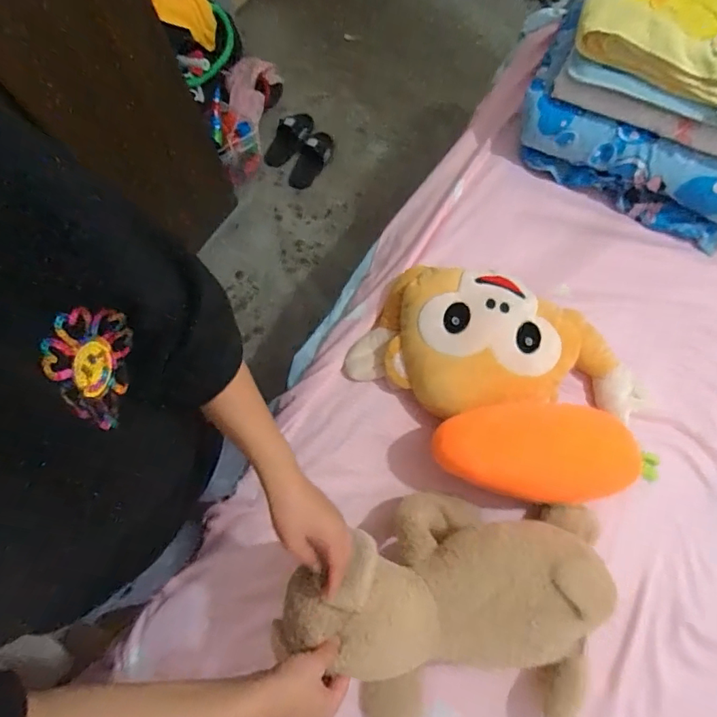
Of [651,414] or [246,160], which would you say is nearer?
[651,414]

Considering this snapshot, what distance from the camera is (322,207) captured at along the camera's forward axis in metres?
1.643

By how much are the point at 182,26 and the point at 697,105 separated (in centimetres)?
140.6

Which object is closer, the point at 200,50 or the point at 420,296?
the point at 420,296

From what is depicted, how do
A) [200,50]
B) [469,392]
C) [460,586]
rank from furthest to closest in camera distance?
[200,50] > [469,392] > [460,586]

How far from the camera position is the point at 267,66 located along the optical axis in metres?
1.859

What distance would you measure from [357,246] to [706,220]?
99.9cm

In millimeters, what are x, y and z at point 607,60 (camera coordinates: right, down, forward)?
(422, -505, 779)

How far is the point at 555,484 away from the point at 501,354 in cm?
21.5

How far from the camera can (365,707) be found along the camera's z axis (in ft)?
2.278

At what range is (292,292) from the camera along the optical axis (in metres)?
1.602

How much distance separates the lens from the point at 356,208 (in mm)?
1640

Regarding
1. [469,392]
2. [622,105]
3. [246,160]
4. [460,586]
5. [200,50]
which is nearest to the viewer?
[460,586]

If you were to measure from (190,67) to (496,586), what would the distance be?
1604mm

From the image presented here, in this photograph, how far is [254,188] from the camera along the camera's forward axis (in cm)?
164.0

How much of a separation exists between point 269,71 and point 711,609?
6.989ft

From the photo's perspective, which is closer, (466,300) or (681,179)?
(466,300)

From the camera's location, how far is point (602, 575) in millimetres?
583

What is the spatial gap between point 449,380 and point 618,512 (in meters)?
0.352

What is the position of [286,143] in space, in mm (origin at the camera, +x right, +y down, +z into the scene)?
(-269, -798, 1709)

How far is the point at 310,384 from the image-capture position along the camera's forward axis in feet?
2.846

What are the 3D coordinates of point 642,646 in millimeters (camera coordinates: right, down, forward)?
(435, 441, 704)

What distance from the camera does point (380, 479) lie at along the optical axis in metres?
0.804
